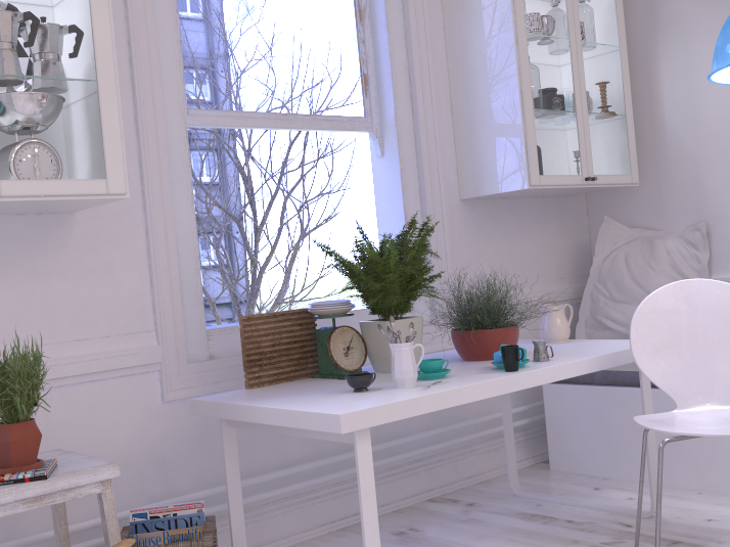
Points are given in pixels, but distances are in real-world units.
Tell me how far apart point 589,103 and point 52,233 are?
2420 mm

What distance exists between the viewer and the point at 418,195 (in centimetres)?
394

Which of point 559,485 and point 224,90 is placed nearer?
point 224,90

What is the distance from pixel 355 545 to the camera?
3203mm

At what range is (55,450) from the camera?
2.59 m

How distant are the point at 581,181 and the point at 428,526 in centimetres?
164

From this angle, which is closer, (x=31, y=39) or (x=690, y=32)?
(x=31, y=39)

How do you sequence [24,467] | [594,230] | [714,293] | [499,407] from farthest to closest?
[594,230]
[499,407]
[714,293]
[24,467]

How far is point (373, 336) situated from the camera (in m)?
3.01

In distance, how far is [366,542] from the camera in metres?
2.33

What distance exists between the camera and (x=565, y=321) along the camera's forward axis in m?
3.46

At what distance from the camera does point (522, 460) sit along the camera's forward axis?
4164 millimetres

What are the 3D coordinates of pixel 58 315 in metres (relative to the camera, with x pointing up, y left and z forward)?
(-0.13, 0.96, 2.83)

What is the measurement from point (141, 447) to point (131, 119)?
3.59 feet

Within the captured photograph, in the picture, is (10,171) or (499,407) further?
(499,407)

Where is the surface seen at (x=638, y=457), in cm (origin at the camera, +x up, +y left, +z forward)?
(-75, -111, 370)

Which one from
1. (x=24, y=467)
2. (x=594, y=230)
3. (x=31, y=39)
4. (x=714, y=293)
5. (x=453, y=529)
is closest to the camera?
(x=24, y=467)

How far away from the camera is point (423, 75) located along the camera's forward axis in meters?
3.94

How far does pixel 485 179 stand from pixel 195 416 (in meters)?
1.64

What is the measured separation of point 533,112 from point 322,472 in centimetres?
171

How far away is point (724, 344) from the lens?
9.32 ft

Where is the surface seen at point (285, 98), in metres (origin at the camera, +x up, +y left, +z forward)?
(0.70, 0.32, 3.64)

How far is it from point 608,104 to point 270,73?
1.60 m
